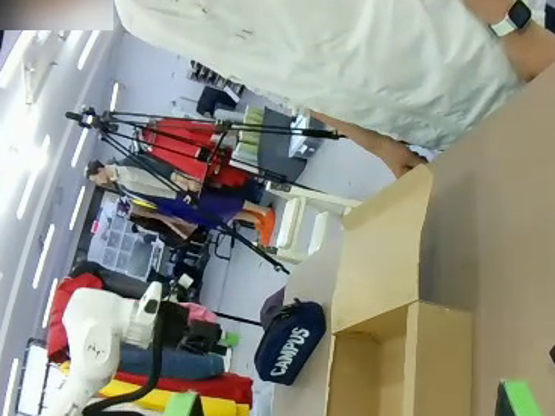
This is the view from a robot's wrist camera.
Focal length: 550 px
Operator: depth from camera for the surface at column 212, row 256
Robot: approximately 6.94 meters
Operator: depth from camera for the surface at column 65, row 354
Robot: approximately 2.14 meters
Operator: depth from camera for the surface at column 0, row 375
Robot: approximately 5.97 meters
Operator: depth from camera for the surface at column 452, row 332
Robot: approximately 0.63 meters
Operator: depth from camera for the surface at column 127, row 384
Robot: approximately 2.05 meters
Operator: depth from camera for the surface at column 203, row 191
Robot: approximately 4.80 meters
